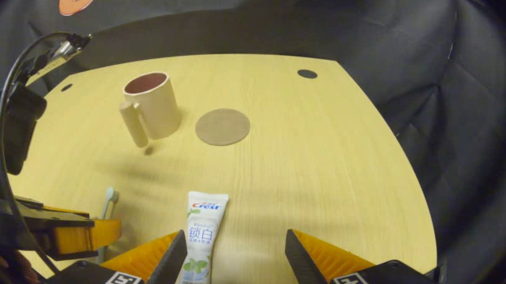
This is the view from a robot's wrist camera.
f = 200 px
Question: With fingers that open to 3 inches, is the coaster at x=223, y=124 too wide for the gripper to close around it? (Y/N)
Answer: Y

Question: In this photo, which way must the toothpaste at x=206, y=204 travel vertically to reach the beige cup at x=148, y=109: up or down?
Answer: up

Question: Where the toothpaste at x=206, y=204 currently is, that's where the coaster at x=223, y=124 should go; what's the move in the camera's left/right, up/down and forward/back directions? (Unit: inches)
Answer: 0.4 inches to the left, 4.7 inches down, 4.8 inches back

Question: Move the beige cup at x=148, y=109, not the camera: which way, horizontally, gets it centred in the image?
Answer: right

